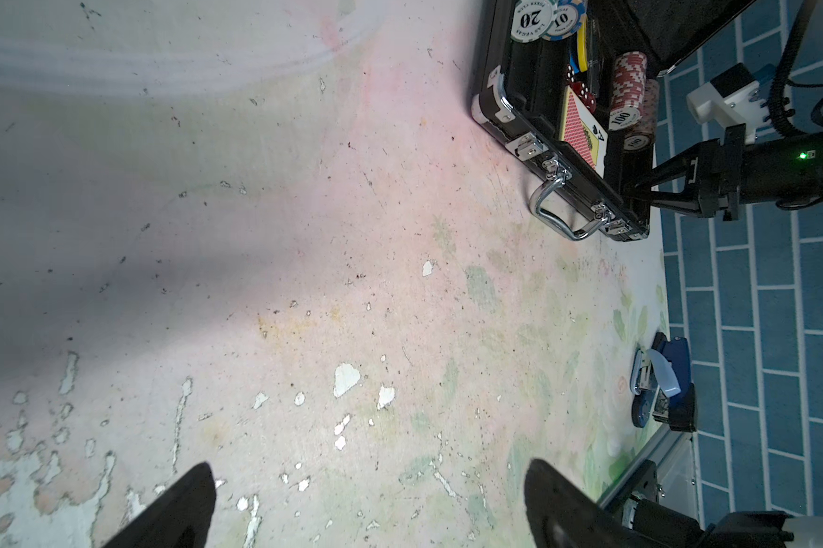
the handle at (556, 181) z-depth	0.31 m
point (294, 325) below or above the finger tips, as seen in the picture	above
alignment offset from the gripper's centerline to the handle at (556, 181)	right: 0.18 m; up: 0.03 m
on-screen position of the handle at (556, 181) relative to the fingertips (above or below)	above
